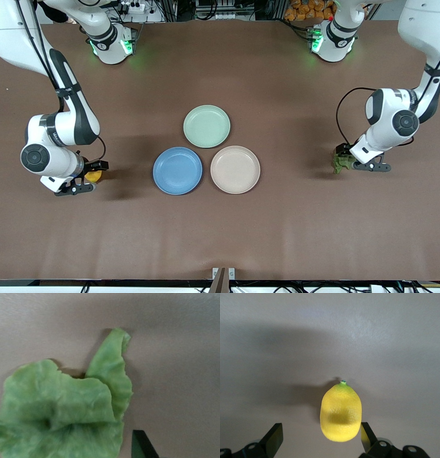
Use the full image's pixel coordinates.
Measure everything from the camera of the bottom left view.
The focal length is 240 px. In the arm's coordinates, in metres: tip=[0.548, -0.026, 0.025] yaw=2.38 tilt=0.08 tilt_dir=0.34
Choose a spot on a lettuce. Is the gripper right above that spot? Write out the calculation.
Lettuce: at (65, 429)
Where the gripper would land: (66, 426)
Error right in the picture ≈ -0.002 m
Error up in the picture ≈ -0.006 m
Picture right, in the arm's axes = (cos(yaw), sin(yaw)) = (cos(2.38), sin(2.38)) = (-0.724, 0.690)
Picture up, in the arm's axes = (-sin(yaw), cos(yaw)) = (-0.690, -0.724)
Move = error right · picture right + error up · picture up = -0.002 · (-0.724, 0.690) + (-0.006) · (-0.690, -0.724) = (0.006, 0.003) m
Target = tip + move = (0.548, -0.026) + (0.006, 0.003) = (0.554, -0.023) m
Length of the move = √(0.006² + 0.003²) = 0.007 m
Lined up (within 0.02 m)? 0.007 < 0.02, so yes
